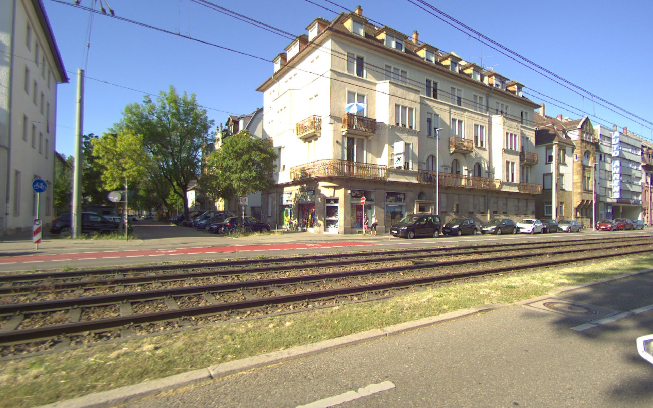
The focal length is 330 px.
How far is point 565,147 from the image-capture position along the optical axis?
162 ft

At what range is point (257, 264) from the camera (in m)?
9.98

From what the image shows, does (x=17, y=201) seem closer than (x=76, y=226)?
No

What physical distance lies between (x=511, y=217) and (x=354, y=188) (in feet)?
69.1

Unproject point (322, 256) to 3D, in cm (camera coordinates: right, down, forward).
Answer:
(-21, 165, 1145)

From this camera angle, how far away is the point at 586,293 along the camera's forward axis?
20.9 ft

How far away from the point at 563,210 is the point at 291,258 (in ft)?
170

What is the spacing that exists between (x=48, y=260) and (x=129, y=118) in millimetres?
39722

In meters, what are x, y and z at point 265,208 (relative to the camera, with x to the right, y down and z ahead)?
(-7.09, 0.21, 37.23)

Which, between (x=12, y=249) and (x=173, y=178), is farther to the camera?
(x=173, y=178)

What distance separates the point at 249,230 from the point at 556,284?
69.5ft

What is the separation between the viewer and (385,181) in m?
29.5

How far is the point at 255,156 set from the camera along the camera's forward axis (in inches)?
924

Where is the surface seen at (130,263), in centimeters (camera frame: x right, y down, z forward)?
(-552, 152, 932)

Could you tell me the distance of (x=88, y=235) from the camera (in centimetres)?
2022

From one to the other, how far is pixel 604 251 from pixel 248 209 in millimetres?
34791

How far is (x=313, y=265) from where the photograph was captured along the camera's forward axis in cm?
953

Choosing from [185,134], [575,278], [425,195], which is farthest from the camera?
[185,134]

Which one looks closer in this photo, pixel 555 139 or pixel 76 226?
pixel 76 226

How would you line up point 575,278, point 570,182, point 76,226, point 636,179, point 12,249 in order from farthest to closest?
point 636,179 → point 570,182 → point 76,226 → point 12,249 → point 575,278

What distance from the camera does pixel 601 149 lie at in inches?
2223

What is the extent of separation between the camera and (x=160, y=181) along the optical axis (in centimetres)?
5530

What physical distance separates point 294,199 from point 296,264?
72.6 feet
